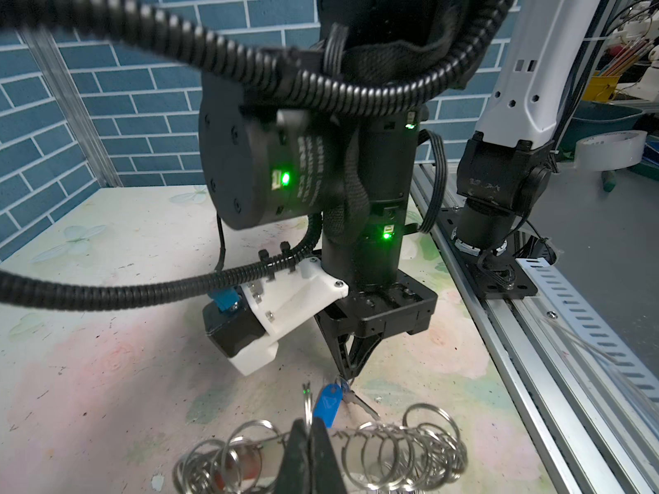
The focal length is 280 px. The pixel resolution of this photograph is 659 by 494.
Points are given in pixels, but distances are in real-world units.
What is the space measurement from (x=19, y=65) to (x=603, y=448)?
95.9 centimetres

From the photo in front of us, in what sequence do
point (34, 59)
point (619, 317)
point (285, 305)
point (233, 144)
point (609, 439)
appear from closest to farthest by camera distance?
point (233, 144)
point (285, 305)
point (609, 439)
point (619, 317)
point (34, 59)

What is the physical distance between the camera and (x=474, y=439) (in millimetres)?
233

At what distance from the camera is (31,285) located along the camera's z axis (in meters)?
0.076

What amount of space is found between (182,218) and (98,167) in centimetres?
32.4

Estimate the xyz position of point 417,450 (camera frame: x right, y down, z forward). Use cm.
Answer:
(7.1, 15.7, 22.3)

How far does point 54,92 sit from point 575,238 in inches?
38.58

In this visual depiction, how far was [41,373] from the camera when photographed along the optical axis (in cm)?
26.5

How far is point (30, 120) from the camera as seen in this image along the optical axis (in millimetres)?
501

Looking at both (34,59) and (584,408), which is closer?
(584,408)

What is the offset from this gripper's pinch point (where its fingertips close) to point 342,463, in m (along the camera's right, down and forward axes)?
(0.019, 0.104, 0.123)

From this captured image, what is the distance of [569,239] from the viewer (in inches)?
17.81

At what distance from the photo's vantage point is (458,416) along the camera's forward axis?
0.247 meters

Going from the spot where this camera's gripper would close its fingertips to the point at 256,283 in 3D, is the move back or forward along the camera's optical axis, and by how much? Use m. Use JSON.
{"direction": "forward", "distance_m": 0.068}

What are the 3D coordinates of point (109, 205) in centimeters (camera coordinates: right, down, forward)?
(-47.0, -8.3, 55.7)

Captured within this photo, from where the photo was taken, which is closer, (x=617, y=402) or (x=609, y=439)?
(x=609, y=439)

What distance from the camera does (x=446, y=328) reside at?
32.1cm

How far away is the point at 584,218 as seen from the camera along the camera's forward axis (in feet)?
1.627

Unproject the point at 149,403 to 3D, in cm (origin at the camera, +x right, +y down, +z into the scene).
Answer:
(-17.6, 14.2, 24.5)

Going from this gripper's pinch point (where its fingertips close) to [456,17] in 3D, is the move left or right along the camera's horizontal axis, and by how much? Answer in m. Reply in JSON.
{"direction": "right", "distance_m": 0.053}

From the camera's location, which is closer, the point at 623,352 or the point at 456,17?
the point at 456,17

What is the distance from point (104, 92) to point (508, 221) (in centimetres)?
78.1

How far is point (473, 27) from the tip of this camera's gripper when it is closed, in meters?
0.144

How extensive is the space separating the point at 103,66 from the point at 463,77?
72.4 centimetres

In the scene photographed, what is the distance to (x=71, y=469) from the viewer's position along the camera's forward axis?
0.659 ft

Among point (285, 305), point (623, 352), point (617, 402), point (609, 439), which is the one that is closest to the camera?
point (285, 305)

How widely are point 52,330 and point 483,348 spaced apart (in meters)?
0.508
